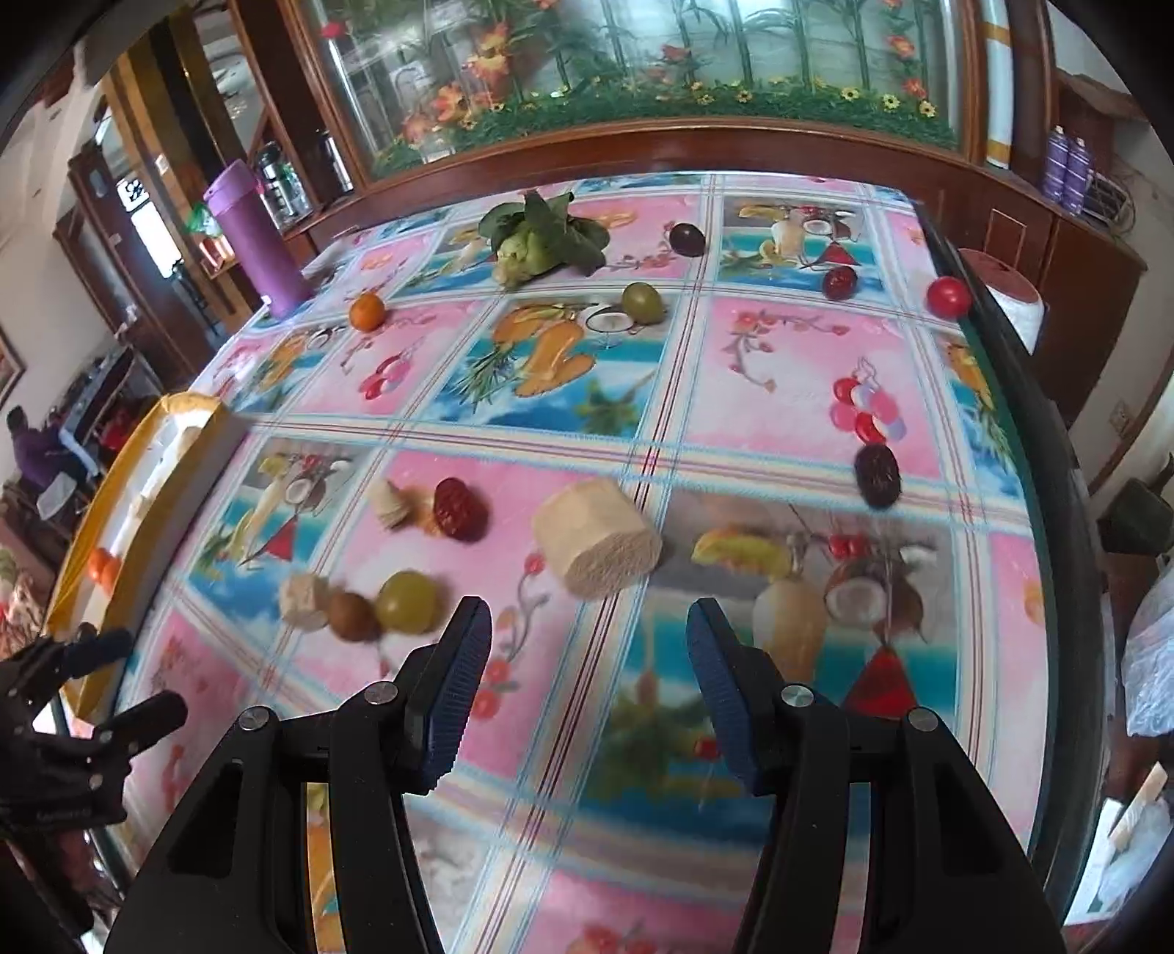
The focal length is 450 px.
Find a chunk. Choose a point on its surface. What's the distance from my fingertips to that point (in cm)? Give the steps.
Where the fingertips would meet: pixel (587, 614), depth ≈ 12.9 cm
Chunk: pixel (597, 546), depth ≈ 13.8 cm
Forward = object depth - fingertip depth = 13.8 - 12.9 = 0.9 cm
Right of the fingertips ≈ 0.3 cm
Down from the fingertips ≈ -1.9 cm
Distance = √(forward² + right² + down²) = √(0.9² + 0.3² + (-1.9)²) = 2.1 cm
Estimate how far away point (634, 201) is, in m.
0.340
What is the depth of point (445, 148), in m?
1.000
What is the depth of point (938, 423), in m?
0.168
